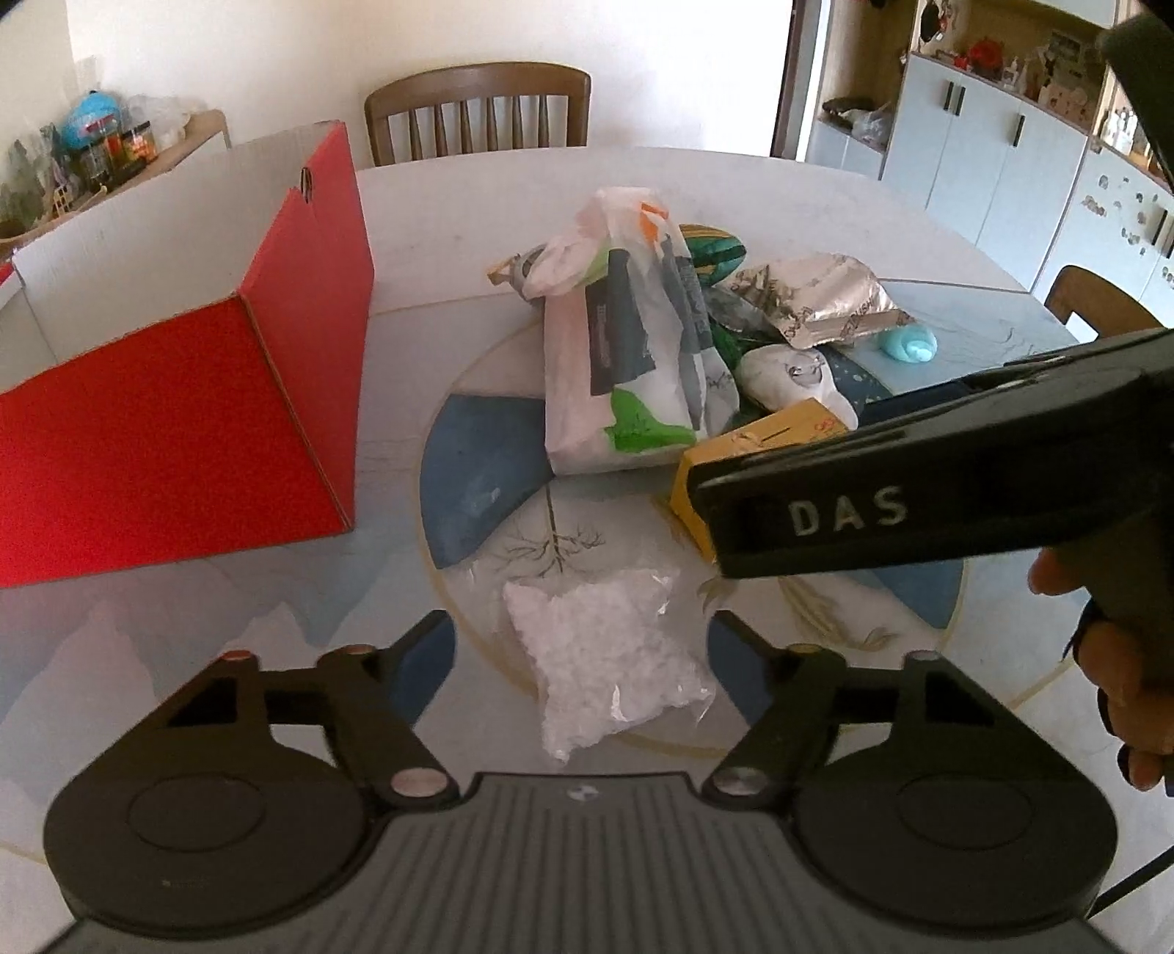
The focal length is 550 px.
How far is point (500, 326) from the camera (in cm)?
28.0
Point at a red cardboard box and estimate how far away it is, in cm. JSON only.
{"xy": [185, 332], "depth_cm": 11.1}
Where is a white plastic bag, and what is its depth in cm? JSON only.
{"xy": [609, 671], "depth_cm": 15.3}
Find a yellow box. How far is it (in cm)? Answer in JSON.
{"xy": [808, 422], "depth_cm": 19.5}
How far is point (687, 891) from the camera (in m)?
0.042
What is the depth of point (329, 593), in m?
0.180
